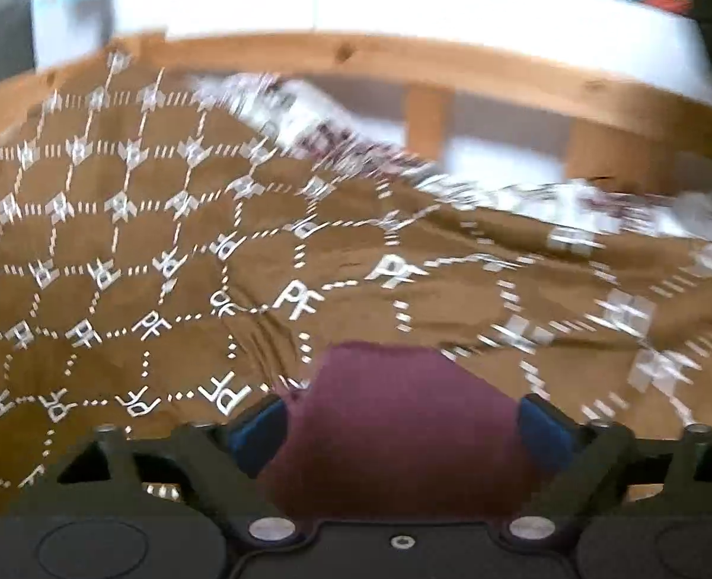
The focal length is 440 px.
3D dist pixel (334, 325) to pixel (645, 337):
20.4 cm.
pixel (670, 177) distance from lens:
36.2 cm.
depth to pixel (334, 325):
30.7 cm.
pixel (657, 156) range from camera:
36.1 cm.
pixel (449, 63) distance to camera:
42.7 cm.
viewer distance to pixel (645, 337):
22.2 cm.
